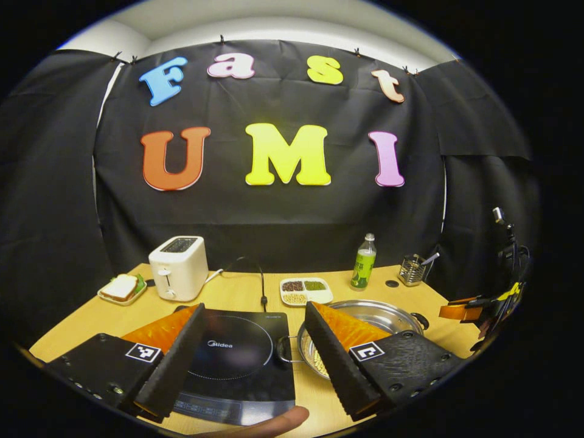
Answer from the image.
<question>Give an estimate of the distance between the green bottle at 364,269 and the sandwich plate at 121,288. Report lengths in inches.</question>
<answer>I'd say 27.7 in.</answer>
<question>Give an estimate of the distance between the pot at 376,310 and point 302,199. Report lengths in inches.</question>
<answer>I'd say 20.8 in.</answer>
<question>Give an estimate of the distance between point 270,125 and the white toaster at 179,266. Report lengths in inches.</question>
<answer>I'd say 26.1 in.</answer>
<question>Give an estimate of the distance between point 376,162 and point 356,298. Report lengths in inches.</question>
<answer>I'd say 24.3 in.</answer>
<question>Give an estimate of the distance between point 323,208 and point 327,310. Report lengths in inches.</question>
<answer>I'd say 26.2 in.</answer>
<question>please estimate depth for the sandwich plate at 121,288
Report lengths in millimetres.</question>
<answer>Its depth is about 349 mm.</answer>
